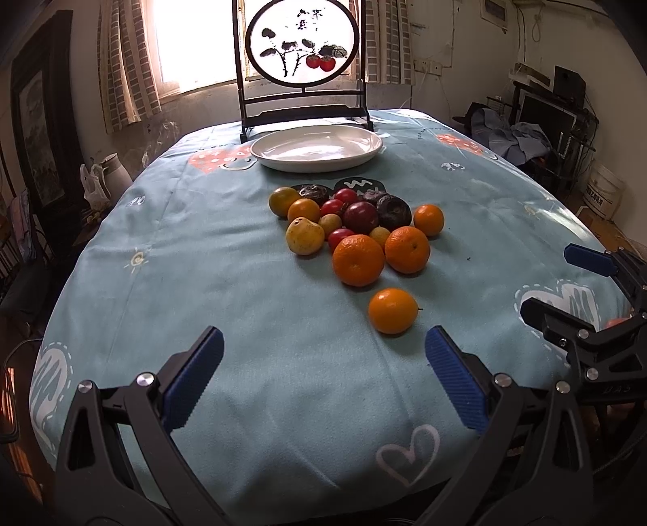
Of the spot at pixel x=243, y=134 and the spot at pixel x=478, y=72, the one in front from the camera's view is the spot at pixel x=243, y=134.
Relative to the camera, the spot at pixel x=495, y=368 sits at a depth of 14.3cm.
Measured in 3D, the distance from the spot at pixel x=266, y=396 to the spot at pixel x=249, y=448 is 4.0cm.
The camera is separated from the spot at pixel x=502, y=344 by 15.7cm.
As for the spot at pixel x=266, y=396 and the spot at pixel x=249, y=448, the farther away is the spot at pixel x=266, y=396.
